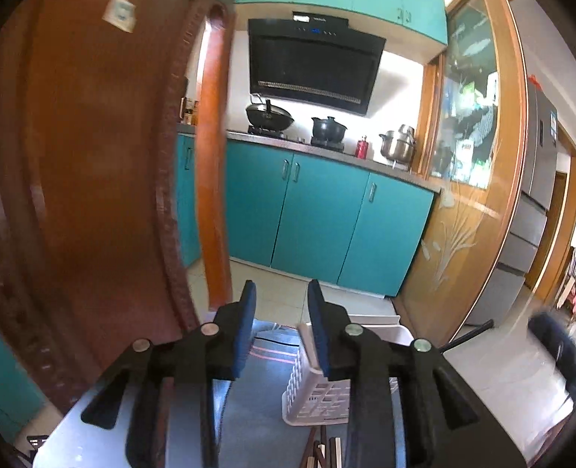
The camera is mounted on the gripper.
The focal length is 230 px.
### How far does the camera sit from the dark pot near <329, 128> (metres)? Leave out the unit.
1.29

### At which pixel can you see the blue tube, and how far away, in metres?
not in the image

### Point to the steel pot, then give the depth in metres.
<398, 144>, 1.36 m

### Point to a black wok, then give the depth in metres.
<269, 116>, 1.23 m

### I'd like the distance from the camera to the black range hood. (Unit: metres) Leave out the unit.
1.22

